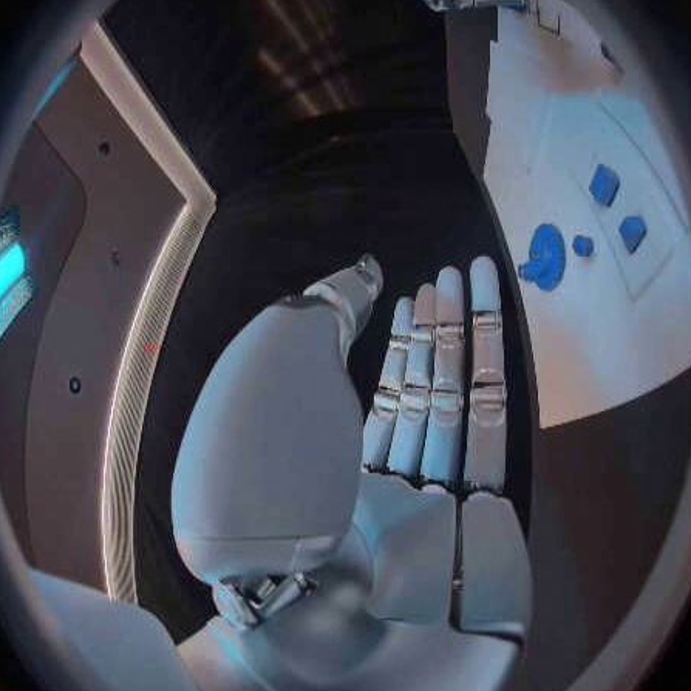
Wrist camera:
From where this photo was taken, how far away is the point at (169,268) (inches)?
44.7 inches.
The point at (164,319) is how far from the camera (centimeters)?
113.8 centimeters.
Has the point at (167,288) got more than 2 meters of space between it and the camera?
No.
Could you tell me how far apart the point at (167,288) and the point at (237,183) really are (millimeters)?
797 millimeters.
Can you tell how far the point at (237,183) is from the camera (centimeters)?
126.2 centimeters.
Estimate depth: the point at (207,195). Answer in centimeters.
129.7 centimeters.
